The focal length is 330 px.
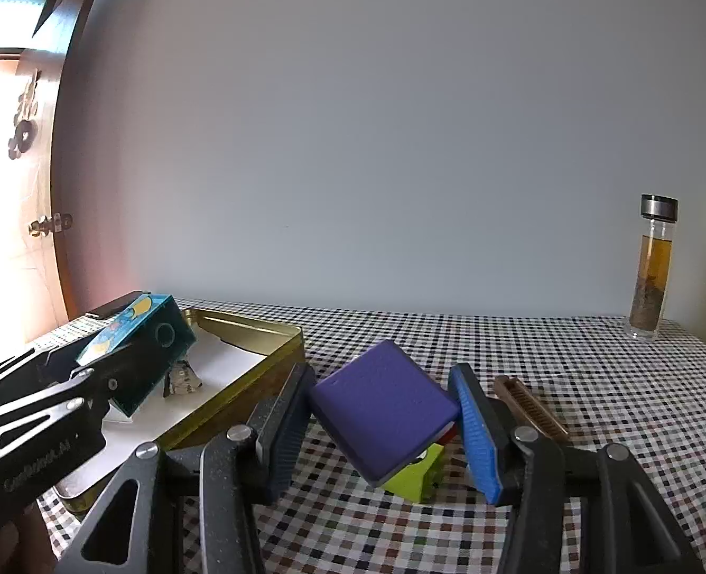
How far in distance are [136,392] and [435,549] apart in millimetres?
179

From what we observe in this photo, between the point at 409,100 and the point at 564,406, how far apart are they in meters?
0.455

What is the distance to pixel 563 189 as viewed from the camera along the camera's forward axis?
40.0cm

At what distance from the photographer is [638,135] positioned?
330mm

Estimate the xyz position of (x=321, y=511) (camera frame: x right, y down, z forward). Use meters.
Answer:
(-0.023, 0.142, 0.169)

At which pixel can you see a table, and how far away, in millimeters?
[614,397], 234 millimeters

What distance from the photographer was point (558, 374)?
295 mm

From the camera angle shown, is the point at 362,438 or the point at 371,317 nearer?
the point at 362,438

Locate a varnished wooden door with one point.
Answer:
[32, 186]

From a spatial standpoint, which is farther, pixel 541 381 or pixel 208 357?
pixel 208 357

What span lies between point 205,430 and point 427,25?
592 mm

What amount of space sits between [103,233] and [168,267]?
1.016ft

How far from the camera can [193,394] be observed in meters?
0.285

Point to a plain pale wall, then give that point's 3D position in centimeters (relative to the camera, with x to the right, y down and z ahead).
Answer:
(377, 108), at (3.4, -27.6, 44.6)

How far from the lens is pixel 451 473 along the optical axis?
0.194 meters

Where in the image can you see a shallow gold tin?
(265, 345)

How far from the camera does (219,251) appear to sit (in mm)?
596

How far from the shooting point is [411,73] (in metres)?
0.415

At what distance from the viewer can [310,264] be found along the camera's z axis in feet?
1.800

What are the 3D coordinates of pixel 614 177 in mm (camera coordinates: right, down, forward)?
(410, -176, 366)

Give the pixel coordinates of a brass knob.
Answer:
[41,227]

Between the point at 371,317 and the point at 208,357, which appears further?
the point at 371,317
